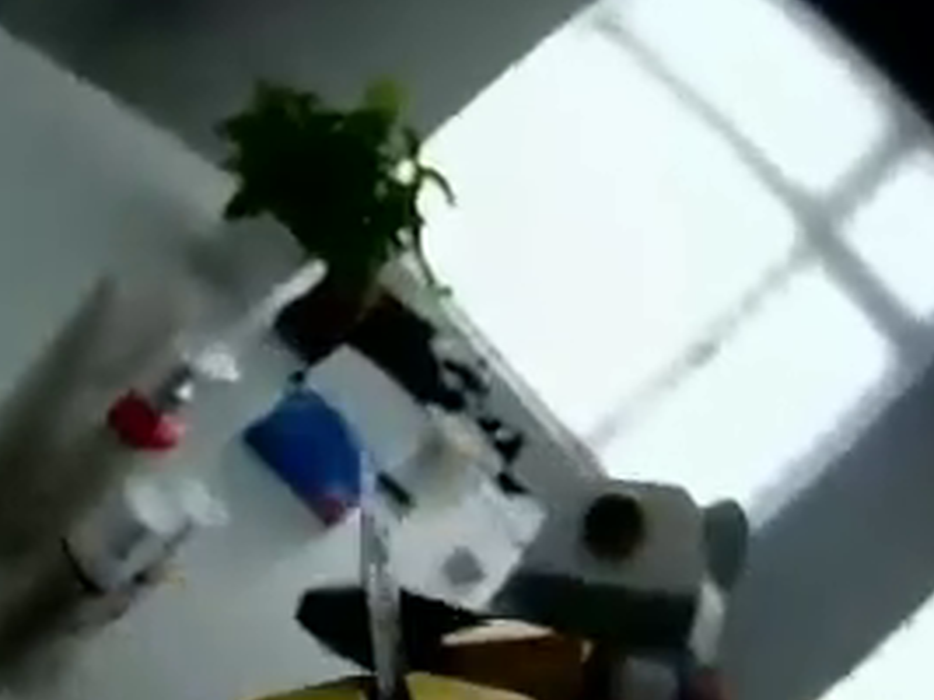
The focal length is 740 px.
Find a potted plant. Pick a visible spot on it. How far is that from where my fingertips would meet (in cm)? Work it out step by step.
Where the fingertips would meet: at (348, 647), depth: about 12.4 cm
Potted plant: at (341, 173), depth: about 99.9 cm
Ahead = object depth - fingertip depth = 99.9 - 12.4 = 87.5 cm
Right of the fingertips: about -2.7 cm
Down from the fingertips: about -30.9 cm
Distance = sqrt(ahead^2 + right^2 + down^2) = sqrt(87.5^2 + (-2.7)^2 + (-30.9)^2) = 92.8 cm
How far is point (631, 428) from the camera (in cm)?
218.2
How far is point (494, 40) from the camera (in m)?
2.41
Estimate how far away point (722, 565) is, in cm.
25.8
